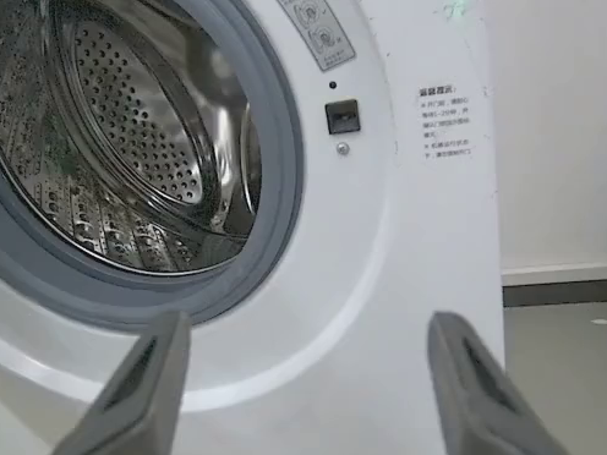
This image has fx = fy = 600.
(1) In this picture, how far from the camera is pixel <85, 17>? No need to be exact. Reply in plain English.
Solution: The camera sees pixel <85, 17> at a depth of 781mm.
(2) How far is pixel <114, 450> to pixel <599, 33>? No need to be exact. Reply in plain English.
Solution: In the real scene, pixel <114, 450> and pixel <599, 33> are separated by 890mm, point to point.
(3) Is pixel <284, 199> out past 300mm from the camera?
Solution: yes
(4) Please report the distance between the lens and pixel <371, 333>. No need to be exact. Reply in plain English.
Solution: The camera is separated from pixel <371, 333> by 474mm.
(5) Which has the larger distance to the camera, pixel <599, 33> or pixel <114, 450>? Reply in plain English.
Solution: Between pixel <114, 450> and pixel <599, 33>, the one that lies farther from the camera is pixel <599, 33>.
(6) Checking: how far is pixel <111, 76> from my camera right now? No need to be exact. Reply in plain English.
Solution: From the lens, pixel <111, 76> is about 818mm away.
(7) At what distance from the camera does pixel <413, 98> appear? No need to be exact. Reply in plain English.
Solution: The distance from the camera to pixel <413, 98> comes out to 392mm.
